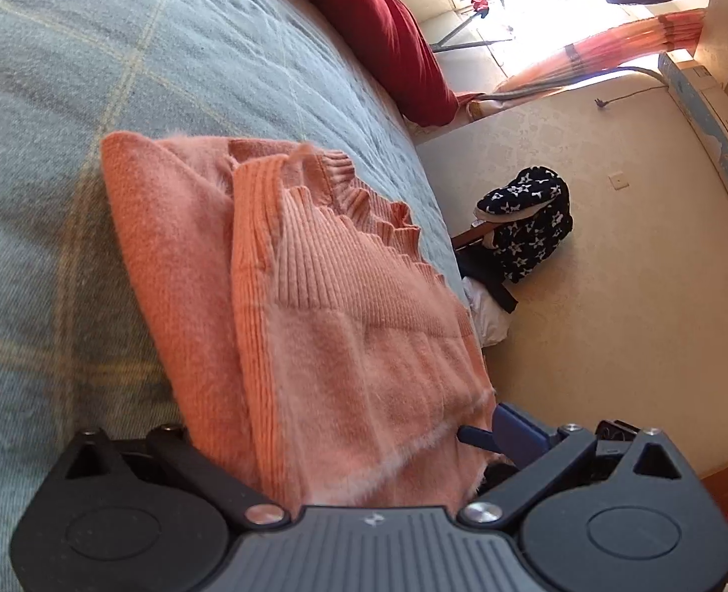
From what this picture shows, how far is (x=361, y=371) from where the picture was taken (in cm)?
18.7

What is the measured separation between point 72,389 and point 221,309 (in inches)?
2.24

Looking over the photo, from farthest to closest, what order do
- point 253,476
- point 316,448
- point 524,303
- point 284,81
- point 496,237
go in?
point 524,303 > point 496,237 > point 284,81 > point 316,448 > point 253,476

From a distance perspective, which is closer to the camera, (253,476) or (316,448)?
(253,476)

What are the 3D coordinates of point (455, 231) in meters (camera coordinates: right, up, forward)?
(0.451, 0.324, 1.798)

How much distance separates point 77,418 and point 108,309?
38mm

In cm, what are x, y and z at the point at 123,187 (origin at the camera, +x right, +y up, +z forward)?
(-8.2, 3.8, 10.5)

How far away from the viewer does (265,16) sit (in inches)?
12.44

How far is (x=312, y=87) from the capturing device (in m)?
0.356

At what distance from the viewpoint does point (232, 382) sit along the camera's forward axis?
107 millimetres

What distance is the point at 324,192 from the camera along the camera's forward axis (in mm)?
255

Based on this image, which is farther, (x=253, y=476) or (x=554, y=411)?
(x=554, y=411)

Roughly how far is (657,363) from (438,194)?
1373 millimetres

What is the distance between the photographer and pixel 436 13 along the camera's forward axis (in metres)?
2.181

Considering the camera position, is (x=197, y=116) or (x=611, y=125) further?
(x=611, y=125)

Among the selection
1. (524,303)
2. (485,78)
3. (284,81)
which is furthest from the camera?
(485,78)

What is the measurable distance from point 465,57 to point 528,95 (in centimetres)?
60.5

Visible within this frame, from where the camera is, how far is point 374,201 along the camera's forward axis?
1.122ft

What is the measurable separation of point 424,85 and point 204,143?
2.684 feet

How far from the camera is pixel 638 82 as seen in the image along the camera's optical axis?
4.530 feet

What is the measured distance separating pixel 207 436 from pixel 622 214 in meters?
1.882

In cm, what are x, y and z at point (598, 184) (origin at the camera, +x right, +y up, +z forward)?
(112.8, 55.9, 149.2)

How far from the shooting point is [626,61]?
53.70 inches
